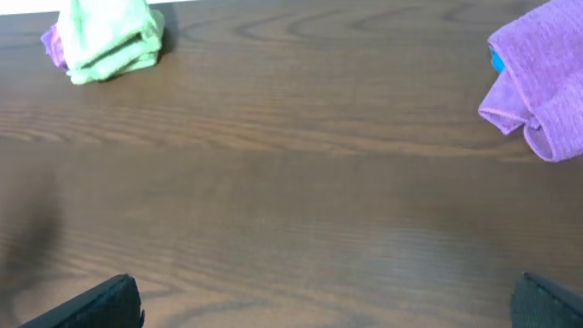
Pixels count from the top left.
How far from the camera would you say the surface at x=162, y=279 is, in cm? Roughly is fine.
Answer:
41 centimetres
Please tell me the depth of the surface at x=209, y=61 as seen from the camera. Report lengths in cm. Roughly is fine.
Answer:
61 centimetres
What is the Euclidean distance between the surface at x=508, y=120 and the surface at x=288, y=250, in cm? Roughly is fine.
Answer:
27 centimetres
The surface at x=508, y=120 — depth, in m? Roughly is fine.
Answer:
0.40 metres
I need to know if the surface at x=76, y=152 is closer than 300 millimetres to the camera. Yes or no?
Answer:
No
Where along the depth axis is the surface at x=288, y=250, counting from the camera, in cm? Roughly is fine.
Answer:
39 centimetres
